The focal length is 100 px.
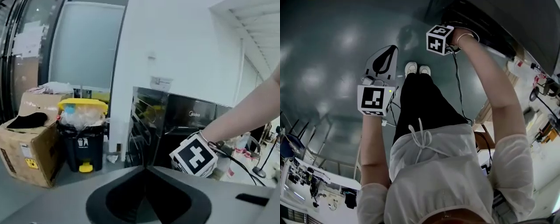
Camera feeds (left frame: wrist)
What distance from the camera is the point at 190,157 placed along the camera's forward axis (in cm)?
15.9

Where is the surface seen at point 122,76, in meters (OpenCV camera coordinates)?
(-0.194, -0.388, 1.064)

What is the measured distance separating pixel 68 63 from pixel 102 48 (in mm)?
503

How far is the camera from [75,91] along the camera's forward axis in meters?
1.234

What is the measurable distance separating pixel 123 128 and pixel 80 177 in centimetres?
71.4

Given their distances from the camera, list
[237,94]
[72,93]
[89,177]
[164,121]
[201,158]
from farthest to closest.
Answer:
1. [237,94]
2. [72,93]
3. [89,177]
4. [164,121]
5. [201,158]

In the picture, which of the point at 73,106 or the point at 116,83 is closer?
the point at 73,106

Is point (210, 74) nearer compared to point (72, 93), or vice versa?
point (72, 93)

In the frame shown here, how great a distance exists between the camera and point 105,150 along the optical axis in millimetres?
1234

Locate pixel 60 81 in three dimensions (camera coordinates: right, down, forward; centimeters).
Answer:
(-110.3, -42.5, 118.4)

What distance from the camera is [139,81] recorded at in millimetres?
1143

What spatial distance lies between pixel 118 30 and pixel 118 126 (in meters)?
1.306

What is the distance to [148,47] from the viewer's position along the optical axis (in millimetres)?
1049

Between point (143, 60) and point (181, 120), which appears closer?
point (181, 120)

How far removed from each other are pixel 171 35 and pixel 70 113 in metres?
1.379

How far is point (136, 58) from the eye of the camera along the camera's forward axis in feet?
3.457

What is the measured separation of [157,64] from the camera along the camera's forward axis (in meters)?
1.136

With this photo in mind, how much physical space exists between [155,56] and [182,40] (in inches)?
18.64

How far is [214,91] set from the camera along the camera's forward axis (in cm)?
149.6

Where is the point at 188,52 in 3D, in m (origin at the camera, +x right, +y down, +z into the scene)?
(0.652, -0.819, 1.182)

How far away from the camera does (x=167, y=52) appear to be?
3.672 ft

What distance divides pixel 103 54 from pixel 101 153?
1.223 metres

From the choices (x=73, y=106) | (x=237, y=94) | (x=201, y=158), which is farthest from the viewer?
(x=237, y=94)
